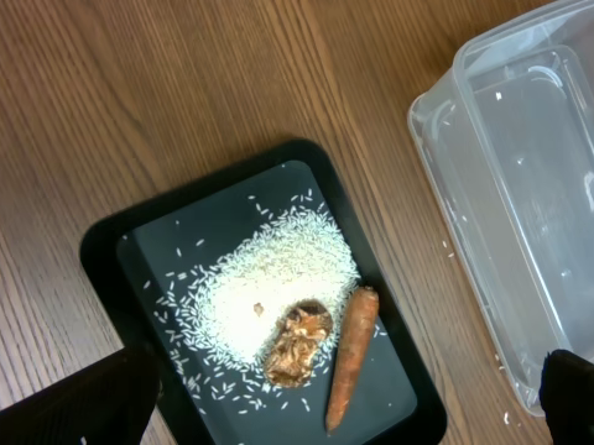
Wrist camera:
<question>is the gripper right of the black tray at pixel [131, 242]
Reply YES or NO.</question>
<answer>YES</answer>
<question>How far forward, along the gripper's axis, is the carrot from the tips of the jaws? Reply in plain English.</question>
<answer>The gripper's remaining advance to be level with the carrot is 19.3 centimeters.</answer>
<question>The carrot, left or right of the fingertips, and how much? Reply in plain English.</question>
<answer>Measured sideways from the fingers, the position of the carrot is 0.9 centimeters to the right.</answer>
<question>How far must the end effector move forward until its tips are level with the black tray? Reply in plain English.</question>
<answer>The axial distance from the jaws to the black tray is 20.0 centimeters.</answer>
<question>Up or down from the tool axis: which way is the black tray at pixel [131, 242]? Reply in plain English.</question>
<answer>In the end effector's frame, the vertical direction toward the black tray at pixel [131, 242] is down.</answer>
